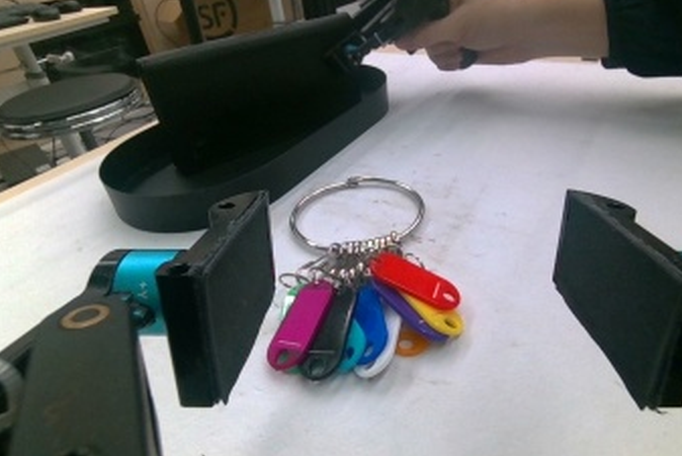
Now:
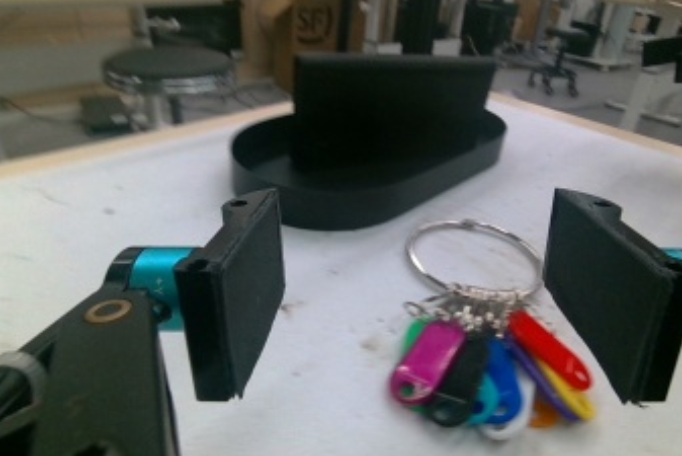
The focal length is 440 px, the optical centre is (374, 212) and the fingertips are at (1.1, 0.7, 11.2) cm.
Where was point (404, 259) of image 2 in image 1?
[289, 233]
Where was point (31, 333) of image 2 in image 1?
out of view
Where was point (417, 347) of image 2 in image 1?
[290, 314]
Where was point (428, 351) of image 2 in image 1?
[299, 316]
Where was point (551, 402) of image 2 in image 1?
[418, 329]
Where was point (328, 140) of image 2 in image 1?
[206, 138]
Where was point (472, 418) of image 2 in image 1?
[345, 364]
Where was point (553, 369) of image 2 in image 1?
[420, 299]
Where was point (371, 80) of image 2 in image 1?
[228, 66]
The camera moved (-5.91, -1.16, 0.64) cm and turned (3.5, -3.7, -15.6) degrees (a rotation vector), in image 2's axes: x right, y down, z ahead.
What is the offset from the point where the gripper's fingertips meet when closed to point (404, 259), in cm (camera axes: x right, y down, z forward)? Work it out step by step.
In image 1: (289, 233)
Lens distortion: small
Corrected for the turn = (289, 233) rotated by (-3.5, 3.7, 15.6) degrees = (311, 240)
Disparity in x = 311 - 404 = -93 px
Pixels from centre = 311 - 374 = -63 px
Depth = (focal length · move right - pixels from centre · move ahead) / disparity = (440 · (-5.91) - (-63) · 0.64) / (-93) = (-2600.4 - (-40.32)) / (-93) = -2560.08 / (-93) = 27.5 cm
Right of the camera = (x - centre x) · depth / focal length = (404 - 374) · 27.5 / 440 = 1.9 cm
Down from the camera = (y - centre y) · depth / focal length = (259 - 212) · 27.5 / 440 = 2.9 cm
Offset = (right, down, depth) - fingertips = (1.9, 2.9, 27.5) - (1.1, 0.7, 11.2) = (0.8, 2.2, 16.3) cm
Between the fingers? no
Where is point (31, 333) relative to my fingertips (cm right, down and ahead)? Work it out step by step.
In image 1: out of view, so can't triangulate
Estimated depth ≈ 19.8 cm
Right of the camera ≈ -15.6 cm
Down from the camera ≈ 5.5 cm
Offset = (right, down, depth) - fingertips = (-15.6, 5.5, 19.8) - (1.1, 0.7, 11.2) = (-16.7, 4.8, 8.6) cm
Between the fingers? no
